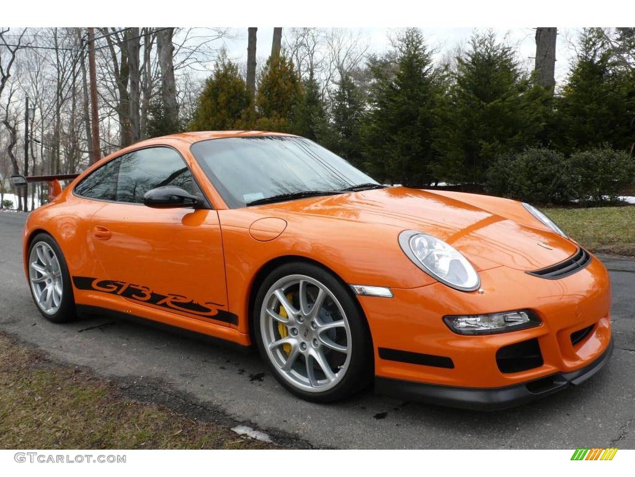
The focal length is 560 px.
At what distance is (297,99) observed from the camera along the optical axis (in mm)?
20297

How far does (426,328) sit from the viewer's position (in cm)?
242

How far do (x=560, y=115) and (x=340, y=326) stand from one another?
562 inches

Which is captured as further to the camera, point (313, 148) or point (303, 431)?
point (313, 148)

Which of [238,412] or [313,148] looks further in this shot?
[313,148]

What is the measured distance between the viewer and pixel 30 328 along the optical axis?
14.5 ft

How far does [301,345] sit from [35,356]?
1982 millimetres

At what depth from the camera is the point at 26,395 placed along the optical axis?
3043 millimetres

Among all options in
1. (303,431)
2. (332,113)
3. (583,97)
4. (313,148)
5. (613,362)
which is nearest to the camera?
(303,431)

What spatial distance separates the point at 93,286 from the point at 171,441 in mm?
1921

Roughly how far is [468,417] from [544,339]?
1.71 feet

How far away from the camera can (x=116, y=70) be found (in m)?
32.9

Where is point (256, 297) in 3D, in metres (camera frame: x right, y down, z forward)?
(-0.33, 0.32, 3.01)

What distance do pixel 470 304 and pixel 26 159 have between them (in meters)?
42.4

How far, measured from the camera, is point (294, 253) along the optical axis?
2775 mm

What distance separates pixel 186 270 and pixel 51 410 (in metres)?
1.01

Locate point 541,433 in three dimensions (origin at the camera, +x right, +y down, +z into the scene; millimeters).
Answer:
(968, 841, 2418)

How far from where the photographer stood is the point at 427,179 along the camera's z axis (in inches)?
623

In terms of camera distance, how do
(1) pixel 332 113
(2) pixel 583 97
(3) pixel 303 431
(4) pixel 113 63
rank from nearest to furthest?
(3) pixel 303 431, (2) pixel 583 97, (1) pixel 332 113, (4) pixel 113 63

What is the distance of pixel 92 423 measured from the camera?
8.81ft

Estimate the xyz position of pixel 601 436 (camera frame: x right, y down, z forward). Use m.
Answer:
(1.20, 0.84, 2.37)

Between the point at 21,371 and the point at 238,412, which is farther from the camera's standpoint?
the point at 21,371

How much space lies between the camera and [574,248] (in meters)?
3.09
